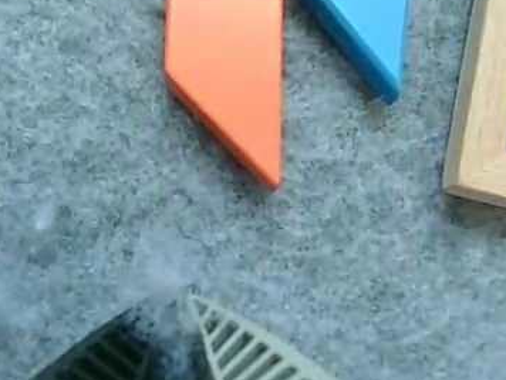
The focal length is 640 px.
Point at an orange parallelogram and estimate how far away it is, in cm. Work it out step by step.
Pixel: (223, 13)
Endpoints: (167, 28), (282, 28)
Size in pixels = 282 - 167 = 115 px
Actual size ~ 2.4 cm
Distance = focal length * actual size / size in pixels = 640 * 2.4 / 115 = 13.4 cm
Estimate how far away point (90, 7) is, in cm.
14.5
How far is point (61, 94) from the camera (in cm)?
14.2
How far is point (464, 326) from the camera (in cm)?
13.8
